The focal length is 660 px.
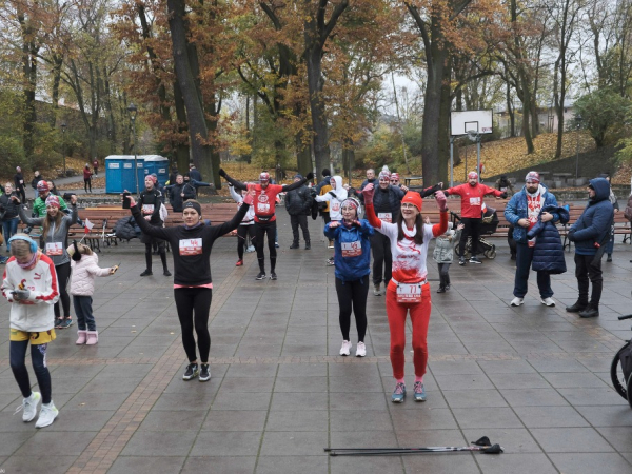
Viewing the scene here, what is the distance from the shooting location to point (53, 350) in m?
7.95

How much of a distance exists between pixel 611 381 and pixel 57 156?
46.0 m

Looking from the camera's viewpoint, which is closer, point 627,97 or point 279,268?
point 279,268

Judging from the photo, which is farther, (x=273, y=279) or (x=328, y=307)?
(x=273, y=279)

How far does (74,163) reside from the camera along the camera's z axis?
52.4 metres

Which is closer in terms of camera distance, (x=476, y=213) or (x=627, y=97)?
(x=476, y=213)

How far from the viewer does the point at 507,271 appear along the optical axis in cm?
1307

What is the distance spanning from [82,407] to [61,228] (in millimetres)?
3440

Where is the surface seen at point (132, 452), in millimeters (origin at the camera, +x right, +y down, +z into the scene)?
(-1421, 1665, 5076)

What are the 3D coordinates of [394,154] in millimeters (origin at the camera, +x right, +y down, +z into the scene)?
(5786, -6097, 48574)

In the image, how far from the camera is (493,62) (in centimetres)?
4049

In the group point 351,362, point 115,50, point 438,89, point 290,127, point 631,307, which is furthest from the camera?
point 115,50

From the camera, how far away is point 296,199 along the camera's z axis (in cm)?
1617

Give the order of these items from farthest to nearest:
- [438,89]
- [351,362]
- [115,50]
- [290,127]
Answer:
1. [115,50]
2. [290,127]
3. [438,89]
4. [351,362]

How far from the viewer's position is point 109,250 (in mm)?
16977

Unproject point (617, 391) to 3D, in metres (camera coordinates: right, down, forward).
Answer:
(2.70, 1.38, 5.91)

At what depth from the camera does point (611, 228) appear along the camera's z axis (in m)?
9.28

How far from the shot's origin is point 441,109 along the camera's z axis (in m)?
29.8

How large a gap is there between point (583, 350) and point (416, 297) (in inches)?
113

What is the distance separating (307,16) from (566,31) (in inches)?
789

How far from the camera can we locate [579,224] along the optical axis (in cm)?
915

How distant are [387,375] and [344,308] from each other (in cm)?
90

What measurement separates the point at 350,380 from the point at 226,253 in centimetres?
1000
